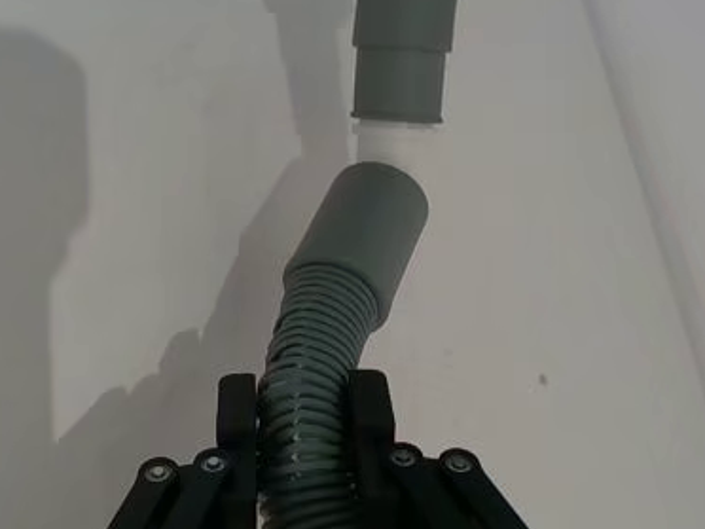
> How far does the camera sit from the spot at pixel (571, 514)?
25.9 cm
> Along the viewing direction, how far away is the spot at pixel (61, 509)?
16.3 cm
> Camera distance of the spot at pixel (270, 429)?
15.7 cm
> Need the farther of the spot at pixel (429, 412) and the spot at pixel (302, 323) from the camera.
the spot at pixel (429, 412)
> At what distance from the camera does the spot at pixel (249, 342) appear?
19.9 cm
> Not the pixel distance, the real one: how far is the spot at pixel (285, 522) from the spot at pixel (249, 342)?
6.2 cm
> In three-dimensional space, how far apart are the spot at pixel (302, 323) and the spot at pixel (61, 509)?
7.1 cm
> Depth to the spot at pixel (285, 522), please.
14.8 cm
